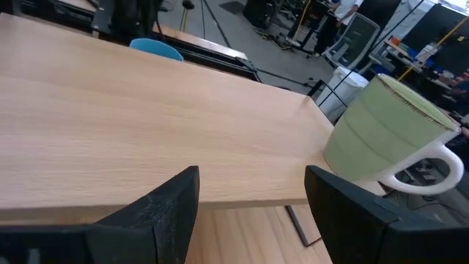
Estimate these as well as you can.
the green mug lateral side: Right.
